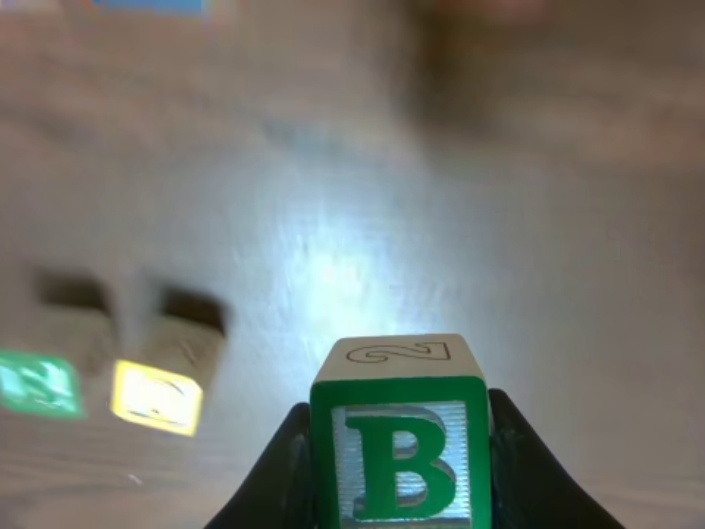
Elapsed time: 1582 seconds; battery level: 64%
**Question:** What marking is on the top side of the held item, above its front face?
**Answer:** A dark outlined number 2, turned sideways

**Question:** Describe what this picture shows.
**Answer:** A dark gripper holds a block with a green letter B above a brownish surface, with a green-faced block and a yellow-faced block blurred off to the left.

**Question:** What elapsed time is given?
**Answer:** The elapsed time is 1582 seconds.

**Question:** What's the camera depth reading for the yellow-faced cube at (159, 396)? [cm]
**Answer:** approx. 18.3 centimetres

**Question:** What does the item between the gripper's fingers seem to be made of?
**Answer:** It seems to be made of wood.

